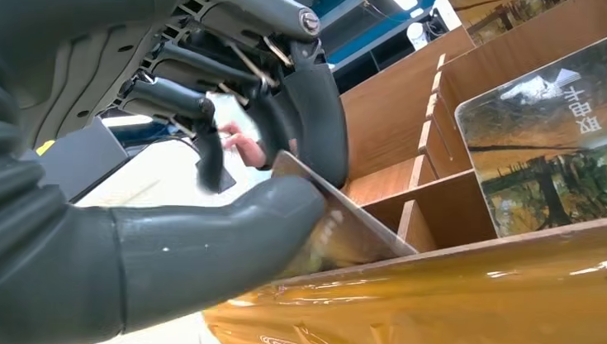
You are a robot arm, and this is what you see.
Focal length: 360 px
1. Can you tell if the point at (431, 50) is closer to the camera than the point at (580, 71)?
No.
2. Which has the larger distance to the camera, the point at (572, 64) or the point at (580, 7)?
point at (580, 7)
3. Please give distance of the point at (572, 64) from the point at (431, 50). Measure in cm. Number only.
11.4
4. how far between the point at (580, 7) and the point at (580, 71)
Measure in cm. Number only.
8.2
